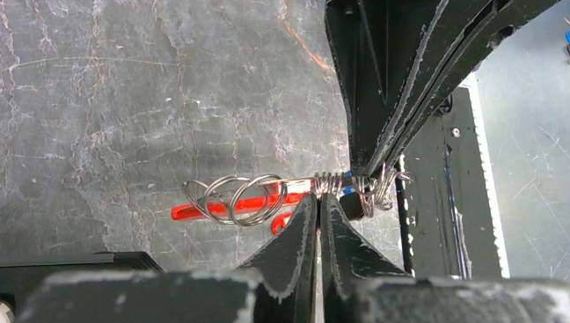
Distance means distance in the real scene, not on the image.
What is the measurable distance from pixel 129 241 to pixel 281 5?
0.26 metres

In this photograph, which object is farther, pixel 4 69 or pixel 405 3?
pixel 4 69

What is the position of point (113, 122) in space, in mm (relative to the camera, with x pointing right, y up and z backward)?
(-130, 30, -305)

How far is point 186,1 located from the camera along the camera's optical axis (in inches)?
13.96

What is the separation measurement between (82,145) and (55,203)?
44 mm

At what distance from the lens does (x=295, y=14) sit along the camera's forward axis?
39.1 centimetres

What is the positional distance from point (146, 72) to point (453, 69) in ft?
0.85

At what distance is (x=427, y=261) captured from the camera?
14.22 inches

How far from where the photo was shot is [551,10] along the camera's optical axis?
55.9 cm

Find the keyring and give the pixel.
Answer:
(238, 199)

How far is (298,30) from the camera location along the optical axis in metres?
0.39

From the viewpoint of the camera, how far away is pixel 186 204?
306 mm

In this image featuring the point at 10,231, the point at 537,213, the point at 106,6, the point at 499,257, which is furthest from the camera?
the point at 537,213

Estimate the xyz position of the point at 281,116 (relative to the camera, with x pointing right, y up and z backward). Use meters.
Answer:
(-0.002, 0.042, -0.354)

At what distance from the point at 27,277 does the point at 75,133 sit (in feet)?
0.38

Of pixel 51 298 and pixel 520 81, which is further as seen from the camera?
pixel 520 81

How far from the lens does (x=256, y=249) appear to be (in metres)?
0.31

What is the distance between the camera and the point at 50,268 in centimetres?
21.6

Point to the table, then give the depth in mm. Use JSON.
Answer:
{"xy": [120, 74], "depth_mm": 317}
